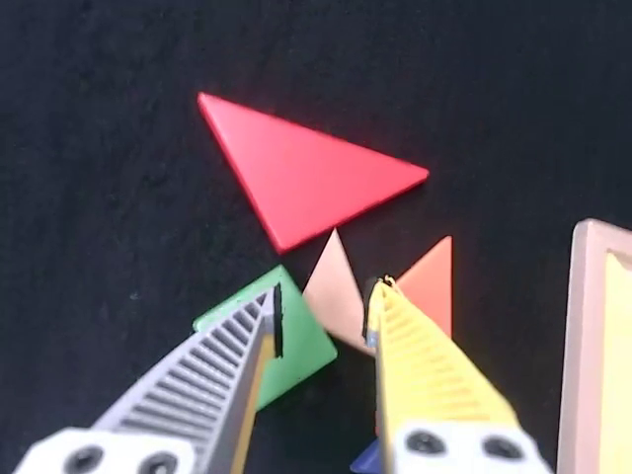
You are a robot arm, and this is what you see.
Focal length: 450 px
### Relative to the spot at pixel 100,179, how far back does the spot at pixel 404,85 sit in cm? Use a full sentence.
Depth-wise, the spot at pixel 404,85 exceeds the spot at pixel 100,179 by 3.0 centimetres.

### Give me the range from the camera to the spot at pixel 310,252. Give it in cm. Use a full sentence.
The spot at pixel 310,252 lies at roughly 16.6 centimetres from the camera.

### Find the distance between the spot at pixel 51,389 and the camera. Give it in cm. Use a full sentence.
From the lens, the spot at pixel 51,389 is about 14.1 centimetres away.

